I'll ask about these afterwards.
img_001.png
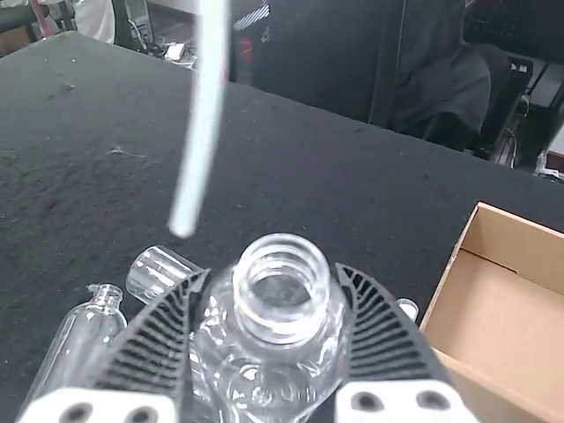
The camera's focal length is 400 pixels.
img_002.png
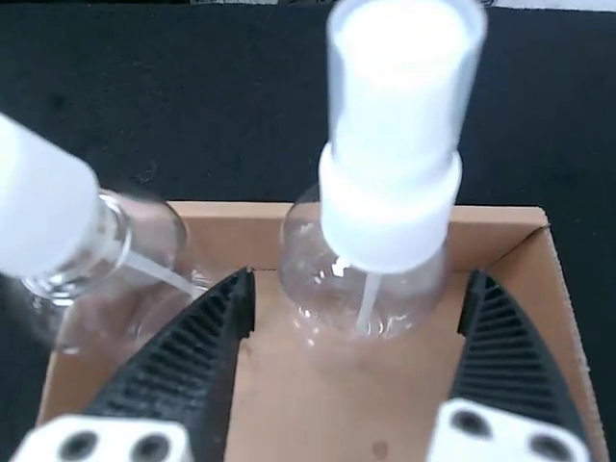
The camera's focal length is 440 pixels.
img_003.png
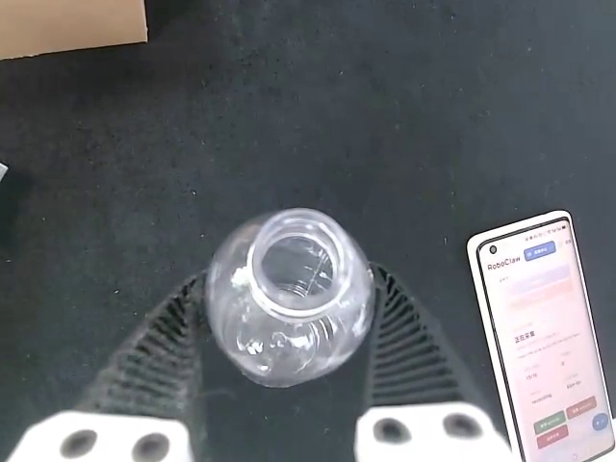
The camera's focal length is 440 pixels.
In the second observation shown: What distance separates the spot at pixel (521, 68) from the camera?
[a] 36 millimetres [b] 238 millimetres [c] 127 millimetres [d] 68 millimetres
b
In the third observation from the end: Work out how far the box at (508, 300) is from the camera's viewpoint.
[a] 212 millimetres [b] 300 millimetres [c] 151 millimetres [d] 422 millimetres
b
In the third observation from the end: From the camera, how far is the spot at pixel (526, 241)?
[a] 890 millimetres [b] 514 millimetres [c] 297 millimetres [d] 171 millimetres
c
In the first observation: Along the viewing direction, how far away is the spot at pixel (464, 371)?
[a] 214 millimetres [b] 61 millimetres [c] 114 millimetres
a
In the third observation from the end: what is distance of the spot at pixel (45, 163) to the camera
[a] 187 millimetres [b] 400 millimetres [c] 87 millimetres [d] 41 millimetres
b
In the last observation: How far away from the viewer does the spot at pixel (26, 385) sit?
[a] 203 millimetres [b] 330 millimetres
a
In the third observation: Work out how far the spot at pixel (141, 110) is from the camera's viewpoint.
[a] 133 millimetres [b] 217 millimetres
b
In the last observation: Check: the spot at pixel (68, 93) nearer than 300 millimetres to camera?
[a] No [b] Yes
b
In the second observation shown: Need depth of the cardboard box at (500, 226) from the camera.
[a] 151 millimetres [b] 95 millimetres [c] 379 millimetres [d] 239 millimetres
a
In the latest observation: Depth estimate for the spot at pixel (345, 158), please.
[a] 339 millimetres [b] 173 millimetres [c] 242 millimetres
c
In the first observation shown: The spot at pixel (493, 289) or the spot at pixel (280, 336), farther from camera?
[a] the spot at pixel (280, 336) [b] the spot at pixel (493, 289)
b
